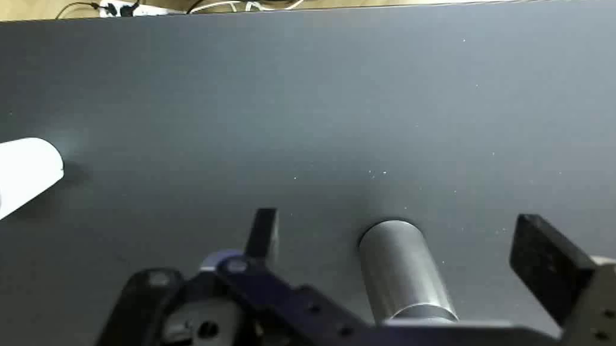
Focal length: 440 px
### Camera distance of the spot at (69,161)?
approximately 598mm

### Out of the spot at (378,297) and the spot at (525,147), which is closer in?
the spot at (378,297)

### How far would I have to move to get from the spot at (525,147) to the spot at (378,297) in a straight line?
approximately 289mm

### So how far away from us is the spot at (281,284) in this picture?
approximately 105mm

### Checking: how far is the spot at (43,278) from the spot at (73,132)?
approximately 233mm

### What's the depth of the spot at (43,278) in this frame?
approximately 651mm

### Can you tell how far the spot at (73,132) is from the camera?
approximately 586mm

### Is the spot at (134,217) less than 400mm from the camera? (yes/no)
no

